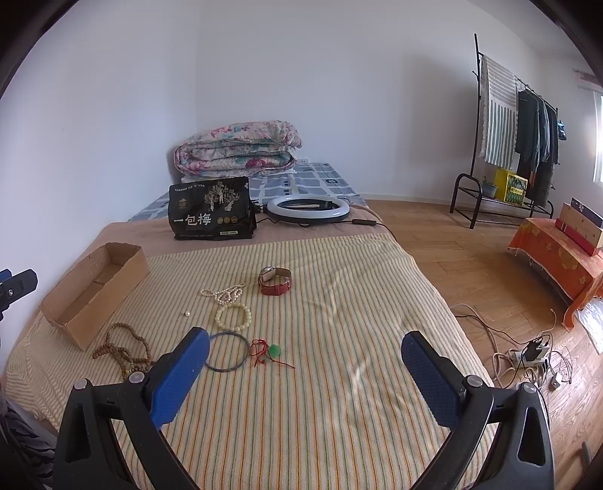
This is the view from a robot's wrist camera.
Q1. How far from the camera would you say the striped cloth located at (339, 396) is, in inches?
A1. 9.3 in

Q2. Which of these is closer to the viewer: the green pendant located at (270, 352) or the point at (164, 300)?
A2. The green pendant located at (270, 352)

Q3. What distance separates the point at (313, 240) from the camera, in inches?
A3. 21.4 in

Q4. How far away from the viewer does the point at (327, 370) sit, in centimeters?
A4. 26.7 cm

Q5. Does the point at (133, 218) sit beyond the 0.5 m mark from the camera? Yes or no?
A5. Yes

